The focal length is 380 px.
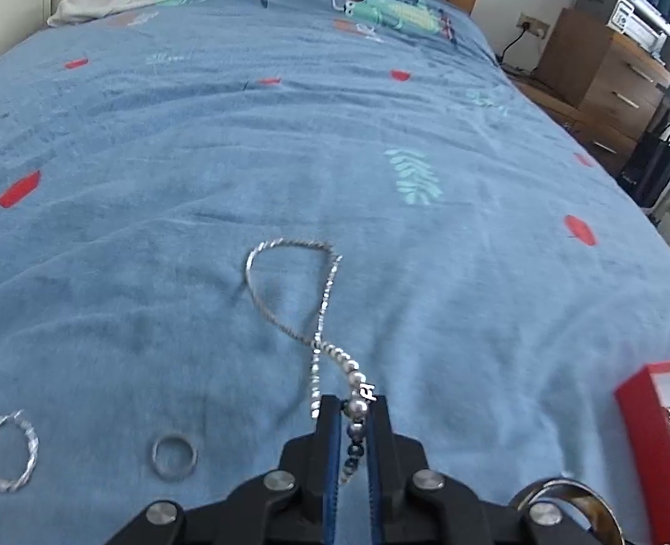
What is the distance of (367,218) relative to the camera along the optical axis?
0.279 metres

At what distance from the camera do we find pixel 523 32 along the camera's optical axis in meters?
1.371

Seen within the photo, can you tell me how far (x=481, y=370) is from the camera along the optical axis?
0.206m

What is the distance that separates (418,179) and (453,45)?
0.888m

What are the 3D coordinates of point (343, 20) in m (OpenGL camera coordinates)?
(0.014, 0.664, -0.850)

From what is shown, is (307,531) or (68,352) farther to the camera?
(68,352)

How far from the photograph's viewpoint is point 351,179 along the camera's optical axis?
12.34 inches

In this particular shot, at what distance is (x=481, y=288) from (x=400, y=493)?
0.207 m

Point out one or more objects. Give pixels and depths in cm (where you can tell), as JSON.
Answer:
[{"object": "dresser", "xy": [596, 73], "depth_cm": 114.0}, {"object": "silver necklace", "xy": [317, 313]}, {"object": "twisted silver bracelet", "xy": [10, 450]}, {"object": "red jewelry box", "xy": [638, 435], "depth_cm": 18.7}, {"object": "small ring", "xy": [173, 456]}]

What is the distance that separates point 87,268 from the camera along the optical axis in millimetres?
197

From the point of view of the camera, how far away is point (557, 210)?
0.377m

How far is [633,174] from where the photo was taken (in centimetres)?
123.4

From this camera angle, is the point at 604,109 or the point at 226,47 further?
the point at 604,109

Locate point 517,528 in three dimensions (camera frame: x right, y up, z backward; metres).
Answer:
(0.038, -0.053, -0.060)

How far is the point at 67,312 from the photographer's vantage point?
176 mm

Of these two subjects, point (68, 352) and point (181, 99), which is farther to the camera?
point (181, 99)

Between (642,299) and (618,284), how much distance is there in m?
0.038

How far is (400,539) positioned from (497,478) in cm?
13.0
